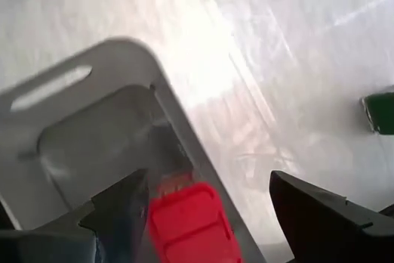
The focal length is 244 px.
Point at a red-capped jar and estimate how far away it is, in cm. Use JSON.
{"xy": [189, 227], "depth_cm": 15.1}
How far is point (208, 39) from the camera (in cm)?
23.5
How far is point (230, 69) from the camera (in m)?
0.238
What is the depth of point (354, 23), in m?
0.247
